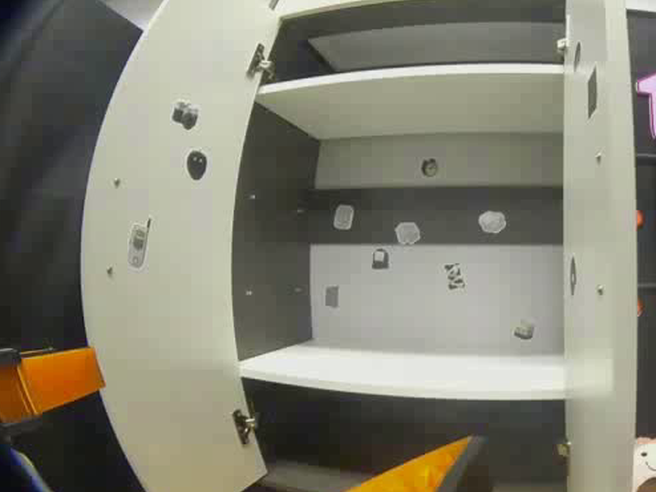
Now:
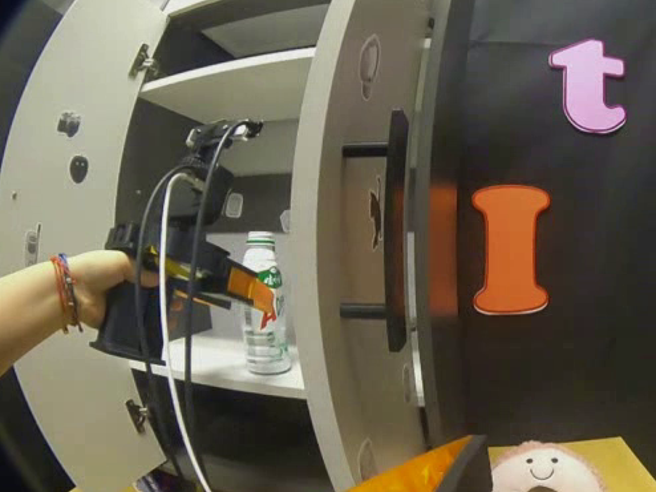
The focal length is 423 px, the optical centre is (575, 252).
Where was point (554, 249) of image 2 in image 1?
[648, 262]
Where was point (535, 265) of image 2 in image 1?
[638, 277]
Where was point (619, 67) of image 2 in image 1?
out of view
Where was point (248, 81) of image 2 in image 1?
[382, 93]
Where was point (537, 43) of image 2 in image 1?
hidden
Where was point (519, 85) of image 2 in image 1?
hidden
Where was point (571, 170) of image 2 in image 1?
out of view
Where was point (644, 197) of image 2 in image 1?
out of view
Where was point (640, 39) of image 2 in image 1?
out of view
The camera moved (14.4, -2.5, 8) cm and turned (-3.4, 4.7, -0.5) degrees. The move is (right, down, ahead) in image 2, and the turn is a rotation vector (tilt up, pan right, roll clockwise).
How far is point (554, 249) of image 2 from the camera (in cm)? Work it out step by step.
In image 1: (648, 262)
Lens distortion: small
Without the rotation = (648, 262) rotated by (3.4, -4.7, 0.5) degrees = (613, 237)
Shift in x = 613 − 554 = 59 px
Pixels from centre = 613 − 575 = 38 px
Depth = (focal length × move right − pixels from centre × move ahead) / shift = (423 × 14.4 − 38 × 8) / 59 = (6091.2 − 304) / 59 = 5787.2 / 59 = 98.1 cm
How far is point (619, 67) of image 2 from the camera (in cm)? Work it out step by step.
In image 1: out of view, so can't triangulate
Estimated depth ≈ 100.1 cm
